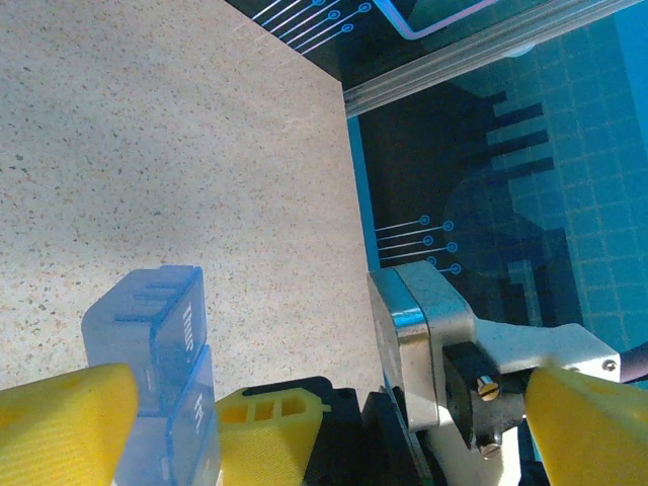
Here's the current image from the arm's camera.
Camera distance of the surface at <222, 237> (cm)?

roughly 41.6cm

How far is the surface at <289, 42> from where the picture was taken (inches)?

roughly 23.0in

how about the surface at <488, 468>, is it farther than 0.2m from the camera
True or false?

false

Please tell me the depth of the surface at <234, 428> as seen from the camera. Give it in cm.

roughly 15.2cm

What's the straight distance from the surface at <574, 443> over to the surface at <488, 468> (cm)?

roughly 4.2cm

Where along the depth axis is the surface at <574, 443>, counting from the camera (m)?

roughly 0.077m

